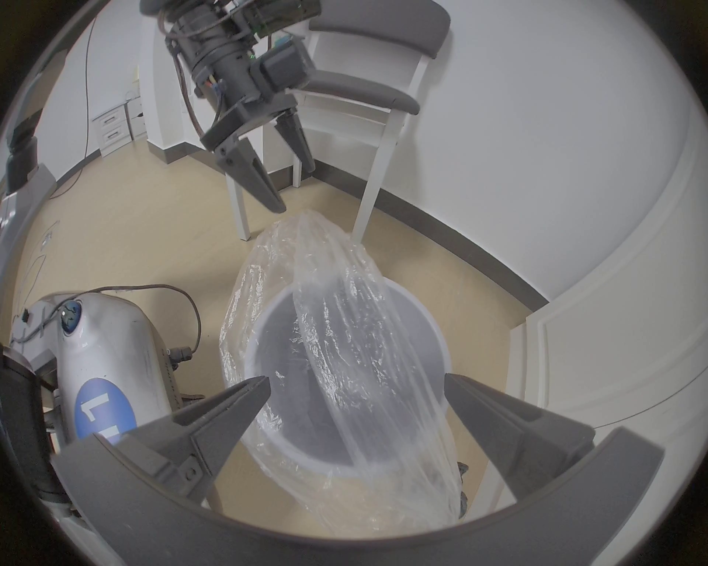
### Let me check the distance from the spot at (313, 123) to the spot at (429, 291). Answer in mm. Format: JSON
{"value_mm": 536}

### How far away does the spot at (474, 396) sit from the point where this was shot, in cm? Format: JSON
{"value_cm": 6.7}

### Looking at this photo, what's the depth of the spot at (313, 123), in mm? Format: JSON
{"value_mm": 256}

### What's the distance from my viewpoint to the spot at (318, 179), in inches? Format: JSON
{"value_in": 32.5}

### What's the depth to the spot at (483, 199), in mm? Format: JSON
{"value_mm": 549}

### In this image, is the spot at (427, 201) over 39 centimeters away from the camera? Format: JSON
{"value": true}

